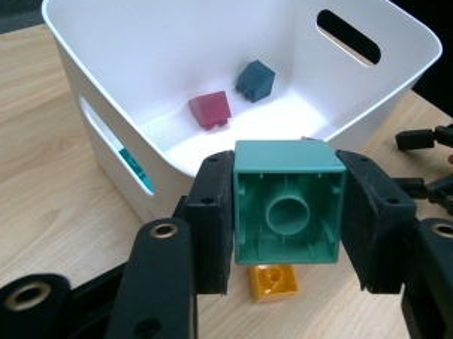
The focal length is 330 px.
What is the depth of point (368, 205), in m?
0.08
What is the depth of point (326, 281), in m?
0.28
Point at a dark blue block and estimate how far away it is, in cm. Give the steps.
Pixel: (256, 79)
Edge pixels: (243, 98), (268, 67)
Span in pixels = √((268 - 243)² + (98 - 67)²) = 40 px
True span ≈ 4.4 cm
Distance = focal length · true span / span in pixels = 330 · 4.4 / 40 = 36.3 cm
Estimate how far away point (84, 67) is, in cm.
16.0
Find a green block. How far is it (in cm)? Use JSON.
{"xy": [287, 205], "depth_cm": 10.3}
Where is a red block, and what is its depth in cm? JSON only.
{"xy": [210, 109], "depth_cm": 32.9}
